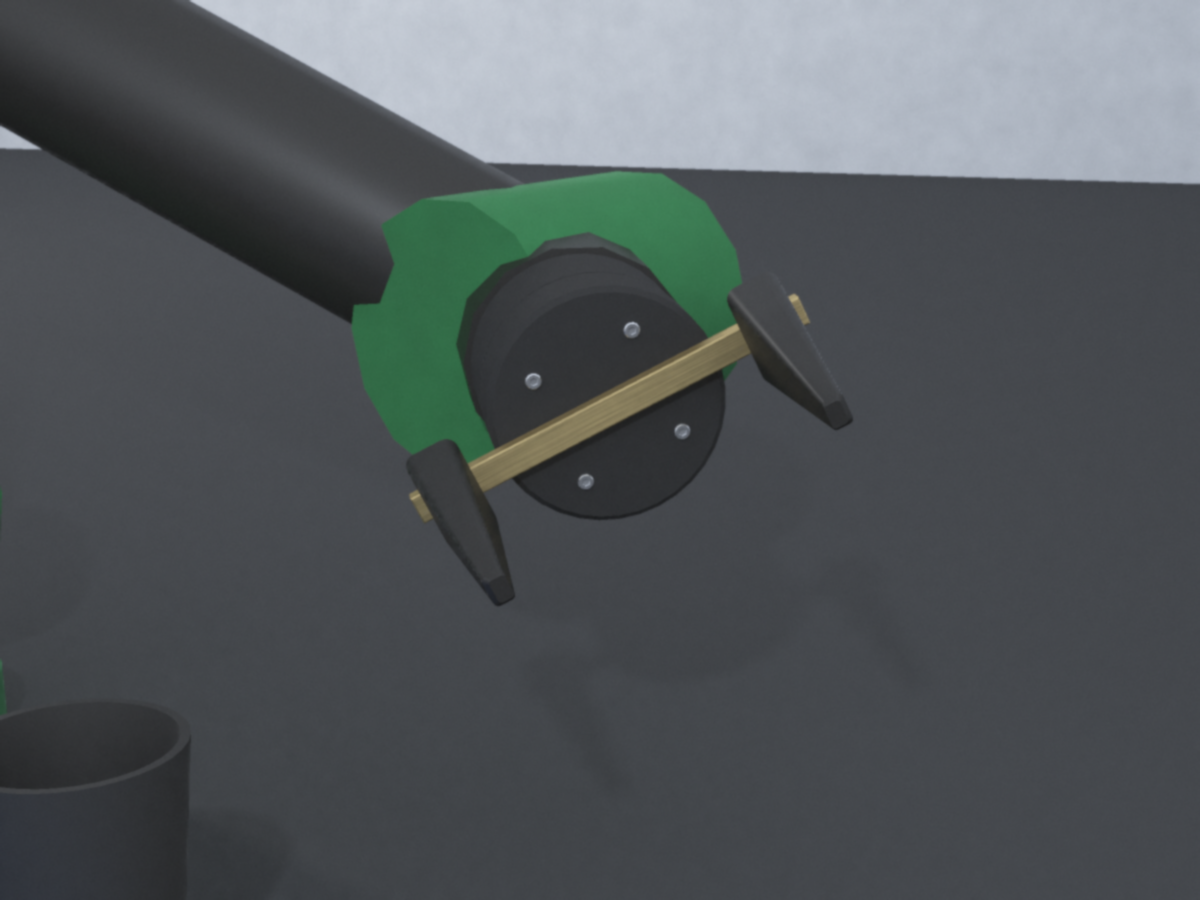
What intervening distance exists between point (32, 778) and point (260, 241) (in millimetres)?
226

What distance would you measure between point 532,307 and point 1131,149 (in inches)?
97.98

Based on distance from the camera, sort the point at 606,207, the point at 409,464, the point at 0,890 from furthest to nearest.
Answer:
the point at 606,207
the point at 409,464
the point at 0,890

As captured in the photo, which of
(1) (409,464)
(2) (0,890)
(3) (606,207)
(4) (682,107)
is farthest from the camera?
(4) (682,107)

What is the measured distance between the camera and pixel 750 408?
55.17 inches

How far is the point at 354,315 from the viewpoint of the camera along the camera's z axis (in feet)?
2.262

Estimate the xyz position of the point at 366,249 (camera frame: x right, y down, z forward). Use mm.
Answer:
(-85, -73, 672)

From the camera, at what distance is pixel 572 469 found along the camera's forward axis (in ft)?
1.891

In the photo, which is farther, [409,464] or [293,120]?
[293,120]

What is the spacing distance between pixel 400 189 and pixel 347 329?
1095mm

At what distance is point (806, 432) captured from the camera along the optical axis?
4.344 feet

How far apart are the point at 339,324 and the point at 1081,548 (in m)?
0.920

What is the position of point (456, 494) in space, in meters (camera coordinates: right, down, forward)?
(-0.041, 0.013, 0.525)

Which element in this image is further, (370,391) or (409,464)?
(370,391)

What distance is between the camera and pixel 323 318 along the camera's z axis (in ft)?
5.956

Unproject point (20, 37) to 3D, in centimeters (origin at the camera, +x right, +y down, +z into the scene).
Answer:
(-21.6, -15.4, 68.9)

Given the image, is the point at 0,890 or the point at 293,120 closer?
the point at 0,890

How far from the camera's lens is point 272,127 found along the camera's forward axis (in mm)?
678

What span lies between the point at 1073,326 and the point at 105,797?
1.351m

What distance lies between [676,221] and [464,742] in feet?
0.815

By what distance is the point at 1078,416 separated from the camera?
1357mm

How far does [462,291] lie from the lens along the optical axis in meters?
0.652

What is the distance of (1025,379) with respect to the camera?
1485 mm
